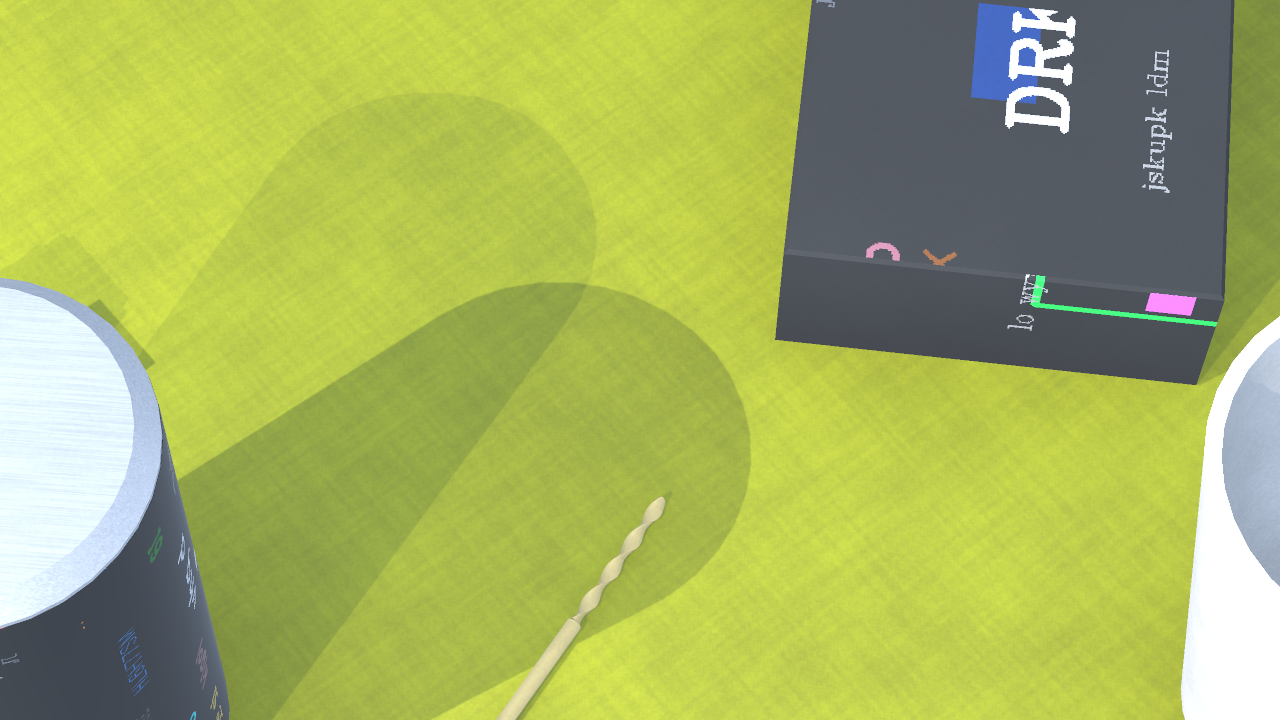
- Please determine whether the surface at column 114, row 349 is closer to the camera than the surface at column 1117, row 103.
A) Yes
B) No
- A
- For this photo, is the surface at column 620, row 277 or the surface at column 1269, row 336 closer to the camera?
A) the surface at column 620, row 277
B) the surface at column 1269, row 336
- B
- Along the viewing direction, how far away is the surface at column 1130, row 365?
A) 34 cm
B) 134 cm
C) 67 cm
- C
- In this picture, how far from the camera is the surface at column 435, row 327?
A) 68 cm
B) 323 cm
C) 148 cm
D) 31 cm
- A
